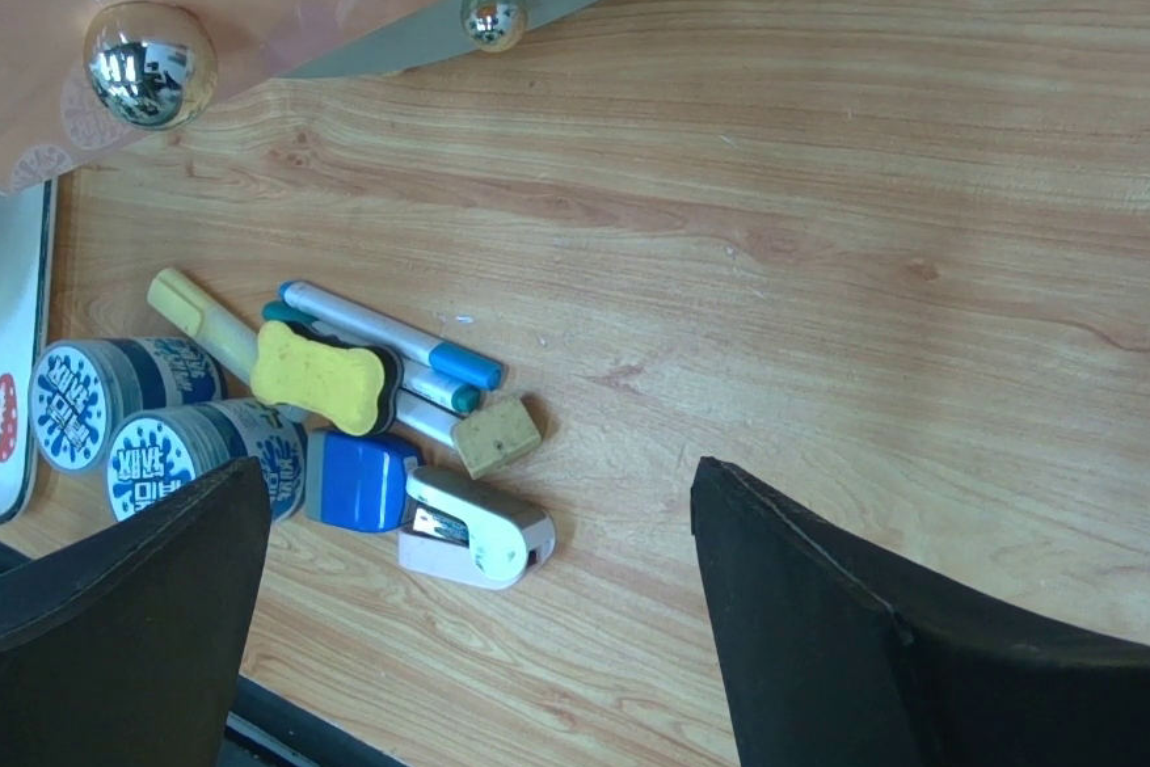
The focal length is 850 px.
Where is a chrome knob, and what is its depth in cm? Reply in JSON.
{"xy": [150, 53], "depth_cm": 14.5}
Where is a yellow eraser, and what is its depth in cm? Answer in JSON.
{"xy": [336, 380], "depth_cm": 36.3}
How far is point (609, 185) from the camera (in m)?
0.328
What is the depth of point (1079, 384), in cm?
25.6
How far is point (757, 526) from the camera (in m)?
0.113
